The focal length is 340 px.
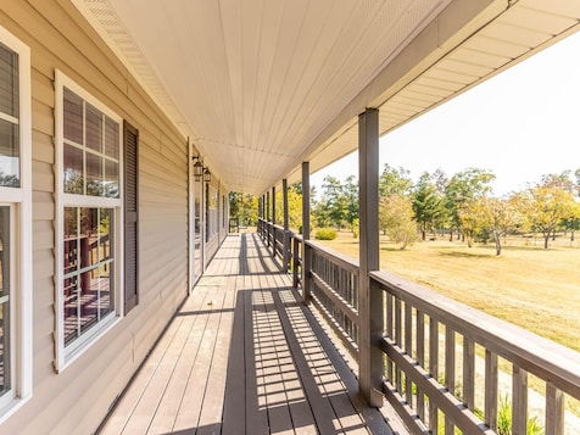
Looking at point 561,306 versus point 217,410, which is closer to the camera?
point 217,410

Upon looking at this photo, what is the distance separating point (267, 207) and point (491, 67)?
1303 centimetres

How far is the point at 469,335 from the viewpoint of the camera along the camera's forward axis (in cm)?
167

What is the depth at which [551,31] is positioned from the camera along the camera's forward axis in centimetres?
145

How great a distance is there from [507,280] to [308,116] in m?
5.05

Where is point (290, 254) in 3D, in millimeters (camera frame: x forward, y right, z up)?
(7693, -24, -822)

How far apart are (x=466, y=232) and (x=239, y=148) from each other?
22.3 feet

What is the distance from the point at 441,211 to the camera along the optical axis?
11.6 m

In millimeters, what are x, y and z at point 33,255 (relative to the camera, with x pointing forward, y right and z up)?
(1497, -1216, -178)

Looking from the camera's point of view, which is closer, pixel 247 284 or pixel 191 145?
pixel 191 145

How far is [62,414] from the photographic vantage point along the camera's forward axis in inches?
69.2

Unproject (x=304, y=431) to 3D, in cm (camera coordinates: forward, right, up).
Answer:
(230, 8, -143)

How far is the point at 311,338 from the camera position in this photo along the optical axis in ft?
12.9

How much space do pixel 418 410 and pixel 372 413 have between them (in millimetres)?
460

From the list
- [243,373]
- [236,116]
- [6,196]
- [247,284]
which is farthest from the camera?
[247,284]

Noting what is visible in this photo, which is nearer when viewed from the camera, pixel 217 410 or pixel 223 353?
pixel 217 410

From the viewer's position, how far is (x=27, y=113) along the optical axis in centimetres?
141

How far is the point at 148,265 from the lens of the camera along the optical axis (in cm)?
331

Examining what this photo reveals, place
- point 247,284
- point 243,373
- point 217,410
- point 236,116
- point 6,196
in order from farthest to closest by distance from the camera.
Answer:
point 247,284 → point 236,116 → point 243,373 → point 217,410 → point 6,196

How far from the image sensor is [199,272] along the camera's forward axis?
699cm

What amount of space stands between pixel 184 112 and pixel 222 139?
1214 millimetres

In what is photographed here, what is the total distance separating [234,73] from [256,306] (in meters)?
3.55

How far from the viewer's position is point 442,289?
5.30 m
